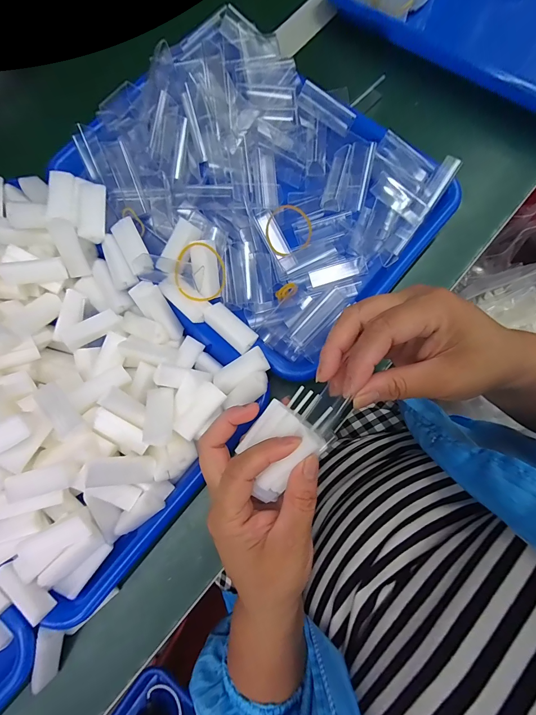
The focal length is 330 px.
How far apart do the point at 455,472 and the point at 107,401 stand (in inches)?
10.59

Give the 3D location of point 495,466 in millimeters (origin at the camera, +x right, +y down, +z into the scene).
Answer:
(156, 75, 220)

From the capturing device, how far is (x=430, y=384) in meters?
0.192

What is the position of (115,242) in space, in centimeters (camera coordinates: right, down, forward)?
(-13.0, -9.7, 28.7)

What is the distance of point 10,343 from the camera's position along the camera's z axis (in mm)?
251

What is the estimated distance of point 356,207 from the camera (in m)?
0.317

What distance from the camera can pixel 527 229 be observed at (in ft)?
2.175

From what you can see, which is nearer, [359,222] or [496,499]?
[496,499]

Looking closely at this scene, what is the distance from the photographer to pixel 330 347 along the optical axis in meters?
0.205

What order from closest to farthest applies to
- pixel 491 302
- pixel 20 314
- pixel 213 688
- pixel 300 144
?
pixel 213 688
pixel 20 314
pixel 300 144
pixel 491 302

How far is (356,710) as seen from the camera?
17.0cm

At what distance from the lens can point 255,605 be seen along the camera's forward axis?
0.194 m

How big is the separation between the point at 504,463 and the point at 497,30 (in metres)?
0.672

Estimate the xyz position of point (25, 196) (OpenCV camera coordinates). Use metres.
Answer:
(-0.225, -0.148, 0.315)

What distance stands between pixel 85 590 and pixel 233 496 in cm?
16.4

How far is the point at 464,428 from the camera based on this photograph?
1.429 ft

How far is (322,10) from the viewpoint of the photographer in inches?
15.84

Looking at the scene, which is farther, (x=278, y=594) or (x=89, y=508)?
(x=89, y=508)

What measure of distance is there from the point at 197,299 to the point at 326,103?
0.728 feet

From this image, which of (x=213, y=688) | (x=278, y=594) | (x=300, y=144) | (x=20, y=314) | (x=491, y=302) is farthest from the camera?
(x=491, y=302)

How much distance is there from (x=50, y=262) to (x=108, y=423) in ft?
0.490

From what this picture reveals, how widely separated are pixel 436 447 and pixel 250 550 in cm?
18.6

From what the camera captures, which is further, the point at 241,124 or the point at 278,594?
the point at 241,124
